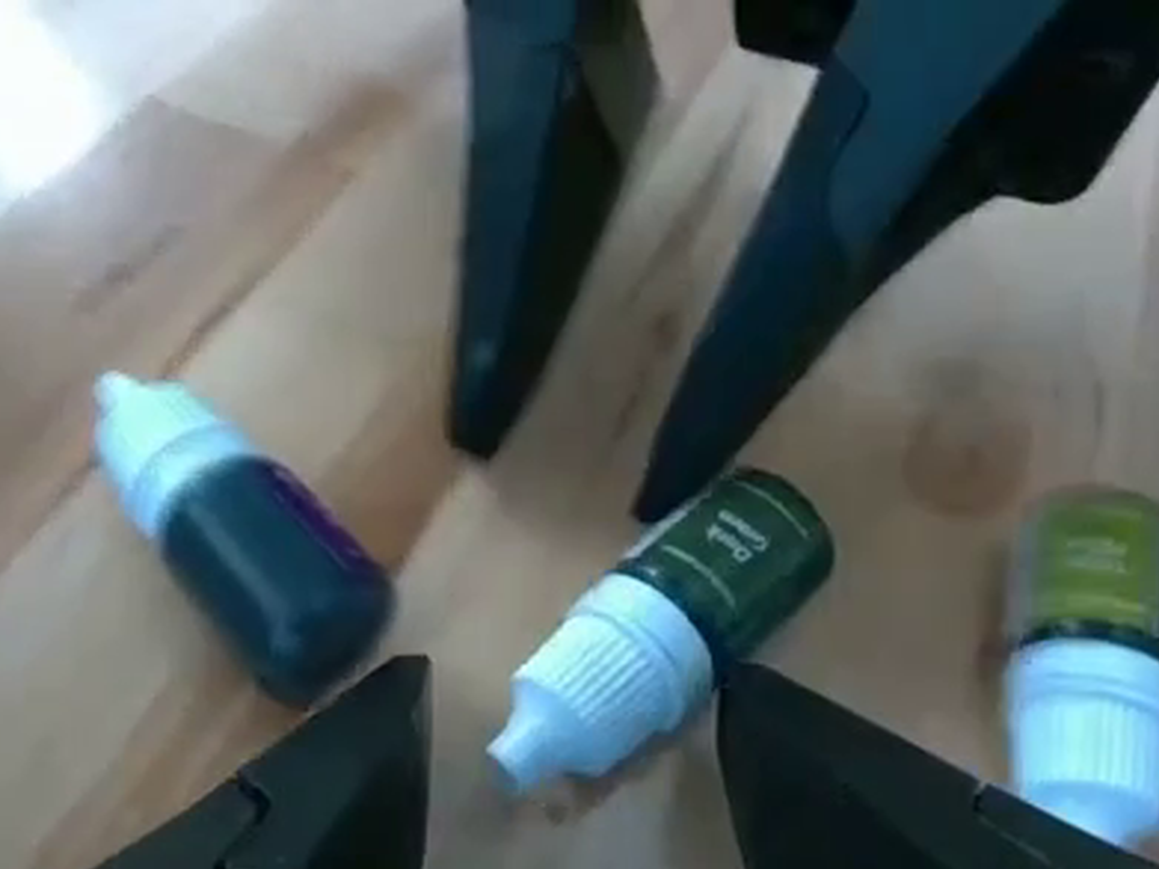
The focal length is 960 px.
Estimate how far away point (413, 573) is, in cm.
12.8
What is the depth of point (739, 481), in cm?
12.0
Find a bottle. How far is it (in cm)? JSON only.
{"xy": [291, 588], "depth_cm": 10.8}
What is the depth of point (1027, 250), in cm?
17.9
